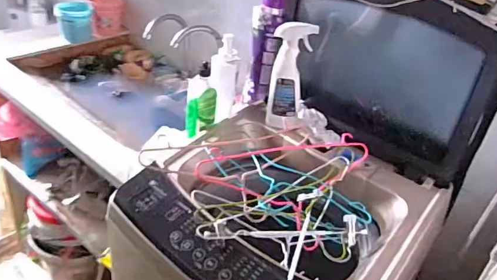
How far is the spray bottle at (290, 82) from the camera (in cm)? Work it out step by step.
Edge pixels: (300, 22), (275, 129)
Physical size: about 26.2 cm
Size in the image = sqrt((300 - 275)^2 + (129 - 22)^2) = 110 px
Focal length: about 410 px
Depth = focal length * physical size / size in the image = 410 * 26.2 / 110 = 97.7 cm
